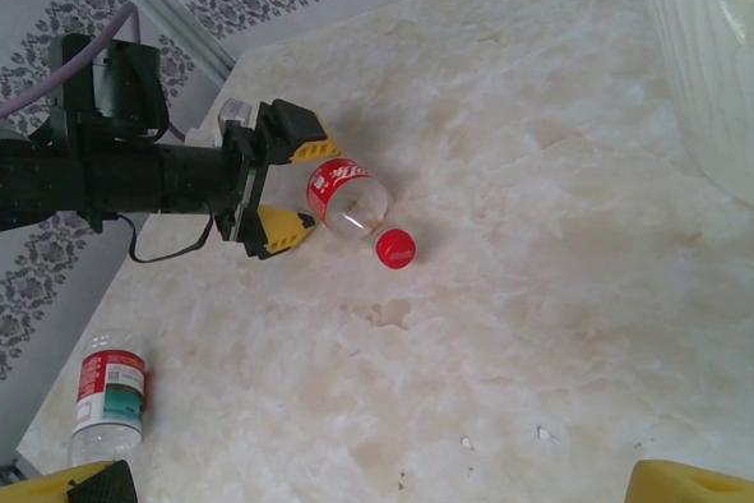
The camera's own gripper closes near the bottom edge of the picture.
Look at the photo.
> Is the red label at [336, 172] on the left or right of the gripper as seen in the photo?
left
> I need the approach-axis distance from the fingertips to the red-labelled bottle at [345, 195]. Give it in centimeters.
36.1 cm forward.
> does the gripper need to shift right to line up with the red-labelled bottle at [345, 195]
no
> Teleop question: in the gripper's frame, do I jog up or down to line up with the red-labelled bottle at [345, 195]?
The gripper should go down.
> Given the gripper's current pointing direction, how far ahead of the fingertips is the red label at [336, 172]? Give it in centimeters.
Something like 37.8 cm.
